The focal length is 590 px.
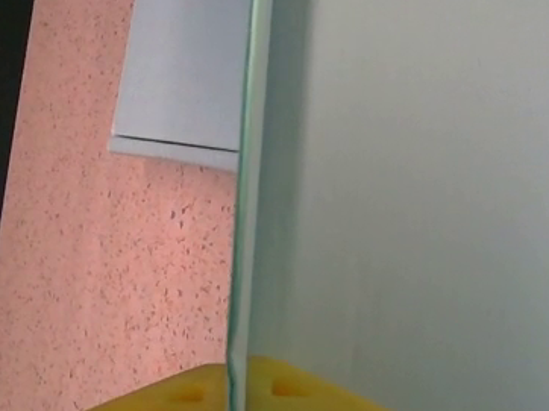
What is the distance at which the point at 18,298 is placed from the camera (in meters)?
0.42

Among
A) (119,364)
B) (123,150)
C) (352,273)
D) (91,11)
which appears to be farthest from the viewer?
(91,11)

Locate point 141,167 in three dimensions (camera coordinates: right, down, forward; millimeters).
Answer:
(-72, -21, 315)

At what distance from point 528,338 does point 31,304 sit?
0.35m

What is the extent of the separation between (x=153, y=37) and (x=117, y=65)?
12.2 cm

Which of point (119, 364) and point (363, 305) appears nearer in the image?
point (363, 305)

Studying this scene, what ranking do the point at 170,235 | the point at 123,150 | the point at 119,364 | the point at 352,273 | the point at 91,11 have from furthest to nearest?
the point at 91,11
the point at 119,364
the point at 170,235
the point at 123,150
the point at 352,273

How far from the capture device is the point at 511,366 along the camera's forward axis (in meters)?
0.14

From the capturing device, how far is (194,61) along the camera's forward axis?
0.21m

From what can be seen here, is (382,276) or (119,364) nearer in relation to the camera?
(382,276)

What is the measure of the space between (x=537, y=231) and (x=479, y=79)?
4.0 cm

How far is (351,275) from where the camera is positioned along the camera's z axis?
0.401 ft

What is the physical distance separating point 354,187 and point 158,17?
0.15 m

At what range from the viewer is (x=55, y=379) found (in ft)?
1.19

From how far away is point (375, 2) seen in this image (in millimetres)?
128

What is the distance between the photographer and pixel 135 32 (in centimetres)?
25.0

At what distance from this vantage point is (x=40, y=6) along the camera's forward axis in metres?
0.47

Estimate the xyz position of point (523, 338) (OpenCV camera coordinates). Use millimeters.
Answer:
(59, 31, 146)

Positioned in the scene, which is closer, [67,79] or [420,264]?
[420,264]

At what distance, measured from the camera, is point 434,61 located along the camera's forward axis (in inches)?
5.30

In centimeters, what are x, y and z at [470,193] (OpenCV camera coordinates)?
(4.5, -0.3, 13.9)

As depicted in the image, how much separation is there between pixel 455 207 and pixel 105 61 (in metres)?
0.28

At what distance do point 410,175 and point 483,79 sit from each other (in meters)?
0.03
